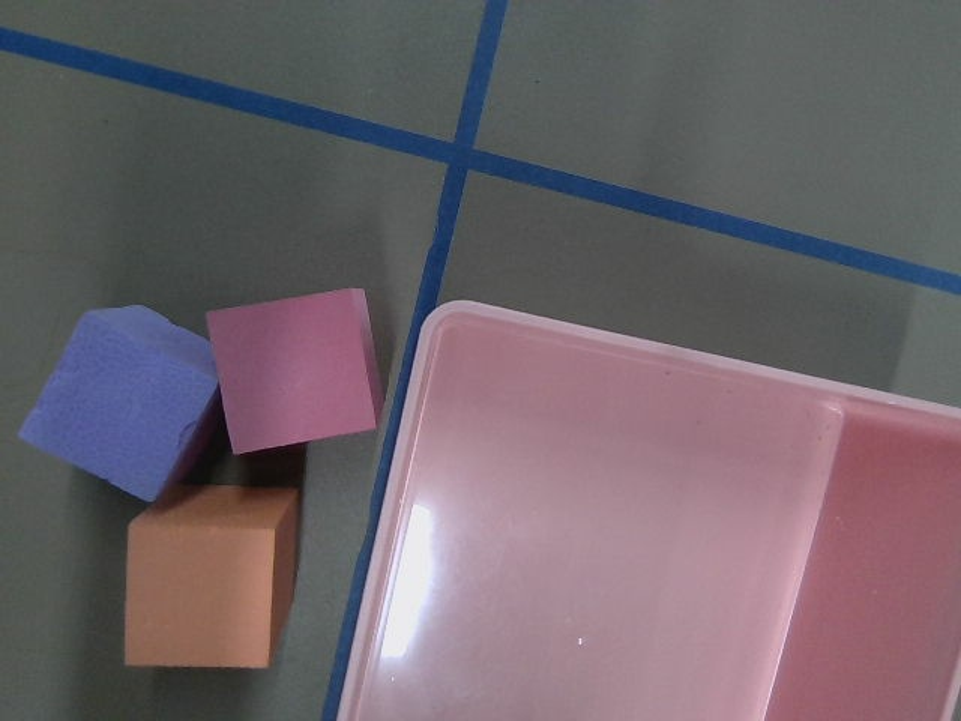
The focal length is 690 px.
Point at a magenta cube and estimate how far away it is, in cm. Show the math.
Position in the image: (295, 356)
Endpoints: (284, 299), (309, 439)
Apparent size = √((309 − 284)² + (439 − 299)²) = 142 px
Physical size ≈ 5.8 cm
Distance from the camera = focal length × physical size / apparent size = 690 × 5.8 / 142 = 28.2 cm
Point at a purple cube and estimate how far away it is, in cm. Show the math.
Position in the image: (125, 401)
Endpoints: (90, 472), (171, 323)
Apparent size = √((171 − 90)² + (472 − 323)²) = 170 px
Physical size ≈ 7.3 cm
Distance from the camera = focal length × physical size / apparent size = 690 × 7.3 / 170 = 29.6 cm
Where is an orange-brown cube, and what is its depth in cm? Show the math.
Position in the image: (212, 552)
Endpoints: (209, 666), (214, 485)
Apparent size = √((214 − 209)² + (666 − 485)²) = 181 px
Physical size ≈ 8.2 cm
Distance from the camera = focal length × physical size / apparent size = 690 × 8.2 / 181 = 31.3 cm
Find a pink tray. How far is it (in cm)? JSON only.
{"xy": [632, 529], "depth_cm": 36.3}
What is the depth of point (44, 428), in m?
0.28
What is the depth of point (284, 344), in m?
0.28
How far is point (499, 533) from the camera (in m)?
0.36
